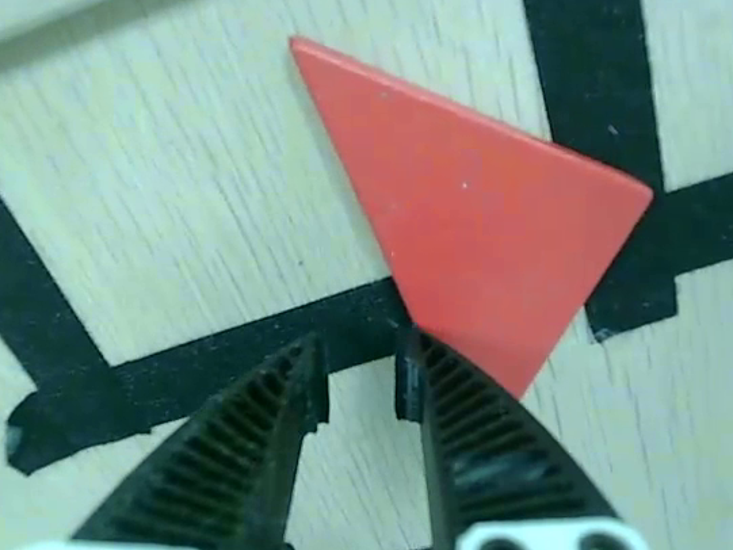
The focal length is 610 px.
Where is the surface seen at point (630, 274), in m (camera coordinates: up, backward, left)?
(0.000, -0.129, -0.055)

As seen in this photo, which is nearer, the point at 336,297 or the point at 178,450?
the point at 178,450

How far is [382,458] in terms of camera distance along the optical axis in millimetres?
150

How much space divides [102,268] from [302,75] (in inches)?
2.25

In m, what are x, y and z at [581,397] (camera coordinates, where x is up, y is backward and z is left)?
(-0.028, -0.143, -0.050)

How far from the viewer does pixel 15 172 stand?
0.115m

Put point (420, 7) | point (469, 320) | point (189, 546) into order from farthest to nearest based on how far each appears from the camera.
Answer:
point (469, 320) > point (420, 7) > point (189, 546)

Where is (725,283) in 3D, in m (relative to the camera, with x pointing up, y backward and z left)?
(-0.002, -0.130, -0.076)

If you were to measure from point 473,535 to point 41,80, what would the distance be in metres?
0.102

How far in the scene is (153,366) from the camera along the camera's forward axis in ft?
0.446

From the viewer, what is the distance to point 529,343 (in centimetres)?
13.0

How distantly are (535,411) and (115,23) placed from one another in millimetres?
118

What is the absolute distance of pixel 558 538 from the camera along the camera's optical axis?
0.258ft

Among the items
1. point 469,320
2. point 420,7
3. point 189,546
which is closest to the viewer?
point 189,546

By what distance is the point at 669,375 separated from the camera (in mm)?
140

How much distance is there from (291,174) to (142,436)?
7.4cm

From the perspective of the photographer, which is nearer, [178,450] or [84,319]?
[178,450]

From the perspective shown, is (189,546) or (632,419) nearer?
(189,546)

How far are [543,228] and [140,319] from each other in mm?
85

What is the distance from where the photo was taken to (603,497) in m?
0.086

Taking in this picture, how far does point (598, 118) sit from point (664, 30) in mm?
18

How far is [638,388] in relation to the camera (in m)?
0.142

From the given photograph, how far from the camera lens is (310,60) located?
104 mm
